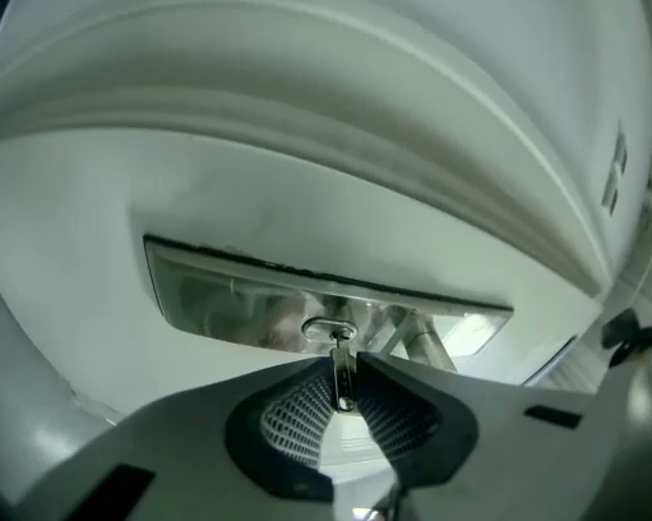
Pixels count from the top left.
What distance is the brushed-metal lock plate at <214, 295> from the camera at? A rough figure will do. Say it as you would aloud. One hundred five millimetres
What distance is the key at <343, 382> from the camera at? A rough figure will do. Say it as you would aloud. One hundred one millimetres
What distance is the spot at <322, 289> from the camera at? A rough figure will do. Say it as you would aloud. One hundred nine millimetres
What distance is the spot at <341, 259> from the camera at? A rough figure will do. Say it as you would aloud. One hundred ten millimetres
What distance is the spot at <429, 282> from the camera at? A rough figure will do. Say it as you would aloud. One hundred twenty-four millimetres
